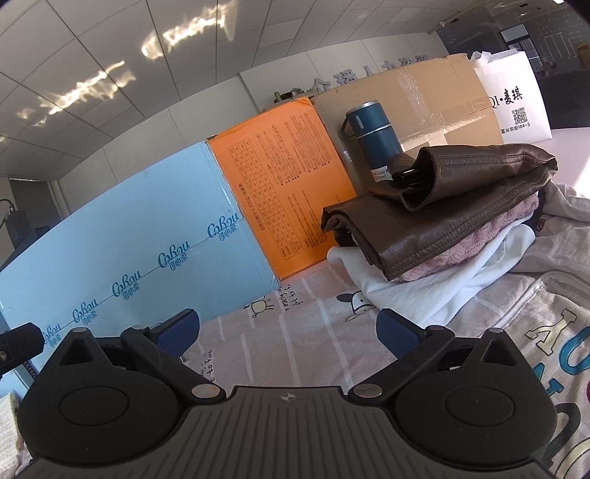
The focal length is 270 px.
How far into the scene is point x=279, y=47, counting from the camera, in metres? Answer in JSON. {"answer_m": 3.230}
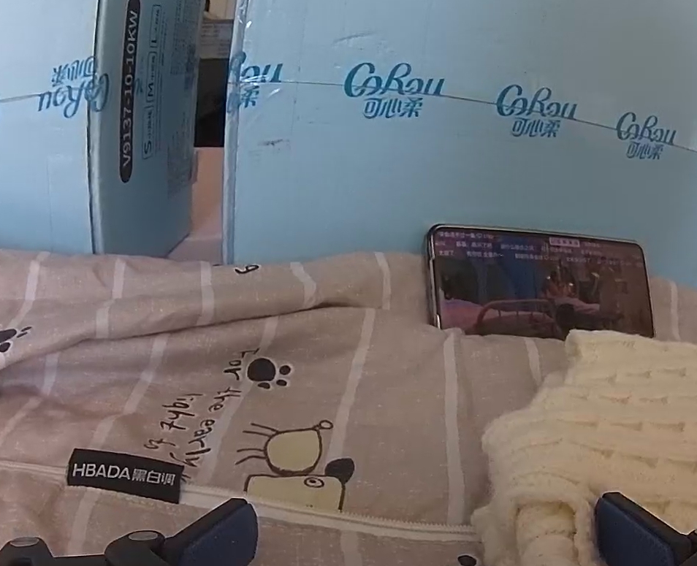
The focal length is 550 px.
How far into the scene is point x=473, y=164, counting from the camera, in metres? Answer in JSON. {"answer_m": 0.305}
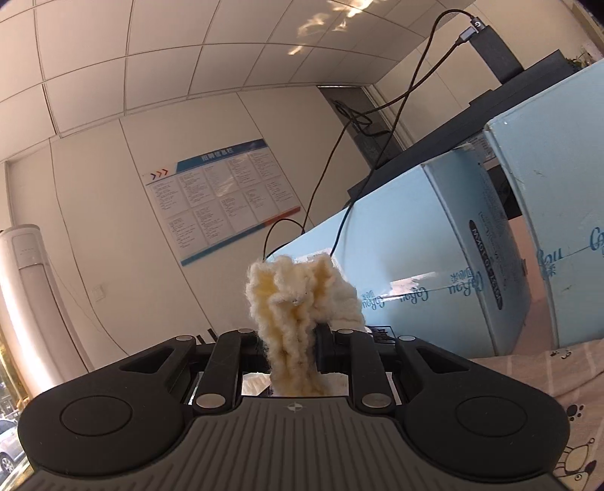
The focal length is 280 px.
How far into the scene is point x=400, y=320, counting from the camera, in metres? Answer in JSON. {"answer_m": 0.381}
